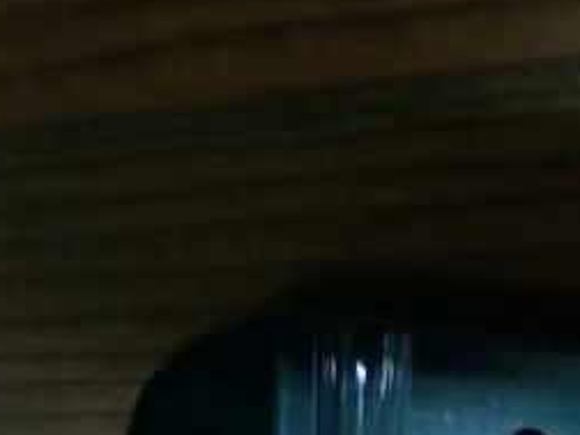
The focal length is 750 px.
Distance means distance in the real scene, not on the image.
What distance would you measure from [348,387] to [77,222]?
0.06 meters

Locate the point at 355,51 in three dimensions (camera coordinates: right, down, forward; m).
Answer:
(0.011, -0.027, 0.122)

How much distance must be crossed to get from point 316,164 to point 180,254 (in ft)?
0.10

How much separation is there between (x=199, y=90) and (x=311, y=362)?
0.168ft

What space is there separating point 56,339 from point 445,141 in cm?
8.1

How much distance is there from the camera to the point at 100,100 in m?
0.13

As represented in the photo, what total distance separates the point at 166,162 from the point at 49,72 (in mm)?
26

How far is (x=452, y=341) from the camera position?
12.8 cm

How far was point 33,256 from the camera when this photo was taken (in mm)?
142

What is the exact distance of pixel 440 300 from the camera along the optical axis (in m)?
0.13

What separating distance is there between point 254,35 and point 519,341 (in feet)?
0.22

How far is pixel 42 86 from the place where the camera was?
0.440 feet

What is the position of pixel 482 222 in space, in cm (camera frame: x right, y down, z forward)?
(3.3, 0.1, 12.3)

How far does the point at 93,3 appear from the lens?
13.0 centimetres

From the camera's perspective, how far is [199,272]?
0.14 m

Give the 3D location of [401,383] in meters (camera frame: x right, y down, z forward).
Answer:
(0.020, 0.029, 0.131)

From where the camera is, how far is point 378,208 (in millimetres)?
127

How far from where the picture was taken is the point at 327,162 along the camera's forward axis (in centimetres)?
12.7

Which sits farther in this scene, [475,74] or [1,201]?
[1,201]
